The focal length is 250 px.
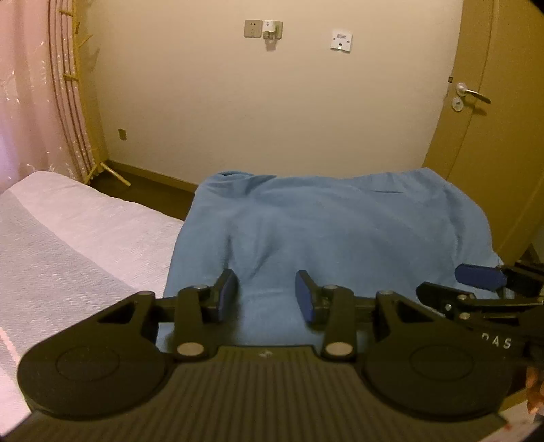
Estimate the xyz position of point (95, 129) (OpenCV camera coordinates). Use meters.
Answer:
(-1.379, -0.770, 1.567)

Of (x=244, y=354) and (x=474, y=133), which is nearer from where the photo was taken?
(x=244, y=354)

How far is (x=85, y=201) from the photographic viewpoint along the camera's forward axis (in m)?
0.654

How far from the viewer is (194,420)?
0.127 feet

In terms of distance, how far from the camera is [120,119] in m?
1.522

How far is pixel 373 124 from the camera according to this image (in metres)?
1.006

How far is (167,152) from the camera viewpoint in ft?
5.119

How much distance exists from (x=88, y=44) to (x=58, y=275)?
176.9 cm

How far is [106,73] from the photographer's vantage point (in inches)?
50.42

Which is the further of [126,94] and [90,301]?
[126,94]

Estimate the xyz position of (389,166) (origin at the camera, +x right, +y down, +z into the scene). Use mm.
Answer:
(579, -282, 1095)

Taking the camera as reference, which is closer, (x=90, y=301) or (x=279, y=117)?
(x=90, y=301)

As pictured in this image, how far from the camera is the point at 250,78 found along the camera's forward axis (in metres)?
1.061

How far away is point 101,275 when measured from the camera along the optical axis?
18.87 inches

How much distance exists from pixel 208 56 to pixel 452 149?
121.9 cm

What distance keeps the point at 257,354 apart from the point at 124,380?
0.118 ft

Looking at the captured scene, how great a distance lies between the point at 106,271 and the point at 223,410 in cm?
57.7

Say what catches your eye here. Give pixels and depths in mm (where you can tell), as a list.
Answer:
- white textured bedspread (78, 238): 544 mm
- soft blue fleecy garment (333, 231)
